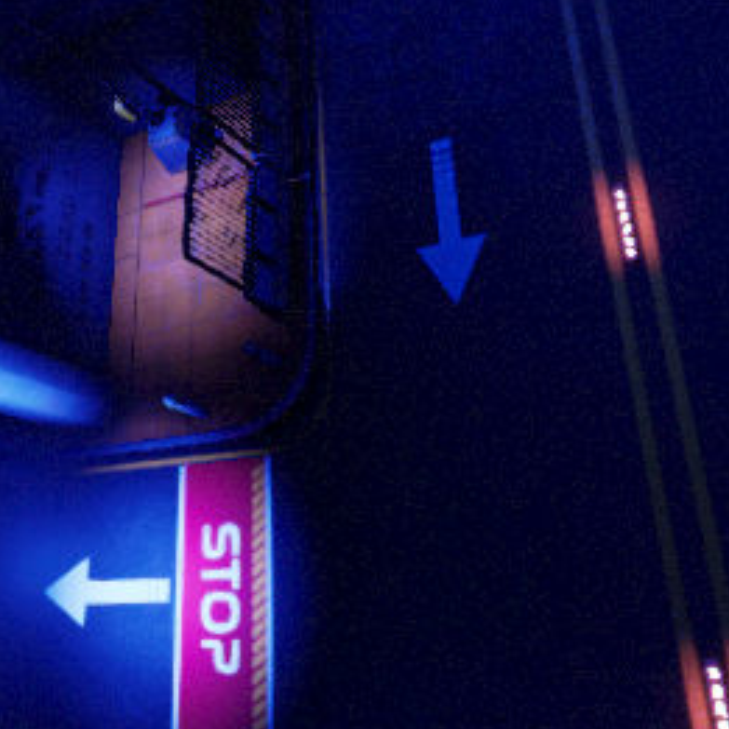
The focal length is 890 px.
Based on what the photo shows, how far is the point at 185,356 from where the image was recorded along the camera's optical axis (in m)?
16.3

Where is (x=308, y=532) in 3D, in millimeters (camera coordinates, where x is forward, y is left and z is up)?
(14655, 1016, -2537)

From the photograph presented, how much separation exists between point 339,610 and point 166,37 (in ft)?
33.2

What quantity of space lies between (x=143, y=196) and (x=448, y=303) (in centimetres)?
712

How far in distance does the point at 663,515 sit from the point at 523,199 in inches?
192

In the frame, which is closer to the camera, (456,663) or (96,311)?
(456,663)

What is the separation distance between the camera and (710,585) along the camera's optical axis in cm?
1225

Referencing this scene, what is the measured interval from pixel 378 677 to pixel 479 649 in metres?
1.53

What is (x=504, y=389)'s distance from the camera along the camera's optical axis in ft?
45.5

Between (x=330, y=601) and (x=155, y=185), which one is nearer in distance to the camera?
(x=330, y=601)

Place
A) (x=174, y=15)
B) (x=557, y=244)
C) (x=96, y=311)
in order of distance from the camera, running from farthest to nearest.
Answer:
1. (x=96, y=311)
2. (x=174, y=15)
3. (x=557, y=244)

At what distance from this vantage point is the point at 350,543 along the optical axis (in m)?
14.3

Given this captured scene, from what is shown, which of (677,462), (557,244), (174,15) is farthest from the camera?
(174,15)

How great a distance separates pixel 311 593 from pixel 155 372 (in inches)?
195

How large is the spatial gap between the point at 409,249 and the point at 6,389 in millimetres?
7160

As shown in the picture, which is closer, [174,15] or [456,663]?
[456,663]

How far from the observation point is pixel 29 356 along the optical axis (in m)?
14.8

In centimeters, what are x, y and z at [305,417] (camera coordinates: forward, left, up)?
(1517, 109, -80)

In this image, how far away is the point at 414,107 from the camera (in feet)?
51.6

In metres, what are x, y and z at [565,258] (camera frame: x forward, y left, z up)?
(13.93, -2.78, 1.65)

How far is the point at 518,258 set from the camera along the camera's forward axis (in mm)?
14249

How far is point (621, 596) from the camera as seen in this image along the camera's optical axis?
41.4ft

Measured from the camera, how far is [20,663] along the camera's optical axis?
54.2 feet
